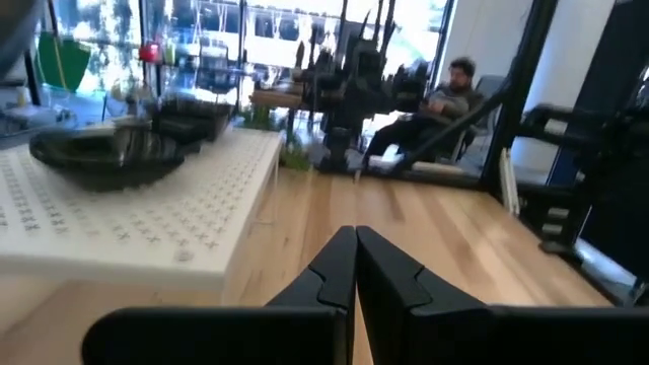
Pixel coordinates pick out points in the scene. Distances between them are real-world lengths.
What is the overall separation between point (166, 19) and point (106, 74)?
1006 millimetres

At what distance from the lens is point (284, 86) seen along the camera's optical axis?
227.7 cm

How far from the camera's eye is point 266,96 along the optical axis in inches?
77.15

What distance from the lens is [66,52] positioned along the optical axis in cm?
371.8

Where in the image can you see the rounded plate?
[106, 152]

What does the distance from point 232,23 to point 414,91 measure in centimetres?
418.5

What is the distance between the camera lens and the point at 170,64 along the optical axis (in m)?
4.198

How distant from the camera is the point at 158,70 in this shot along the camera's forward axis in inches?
159.69

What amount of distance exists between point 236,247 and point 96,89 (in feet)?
16.289

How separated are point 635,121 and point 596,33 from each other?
3.219m

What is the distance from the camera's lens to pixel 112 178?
220 mm

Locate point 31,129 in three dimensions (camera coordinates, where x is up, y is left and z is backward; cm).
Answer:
(57.6, 298.8, -329.5)

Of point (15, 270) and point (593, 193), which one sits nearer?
point (15, 270)

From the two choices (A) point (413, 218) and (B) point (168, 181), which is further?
(A) point (413, 218)

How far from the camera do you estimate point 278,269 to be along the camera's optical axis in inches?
15.56

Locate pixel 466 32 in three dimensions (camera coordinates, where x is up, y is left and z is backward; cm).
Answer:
(172.4, -158.1, -367.1)

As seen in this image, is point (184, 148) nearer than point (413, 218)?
Yes

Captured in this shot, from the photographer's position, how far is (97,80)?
4.043 metres
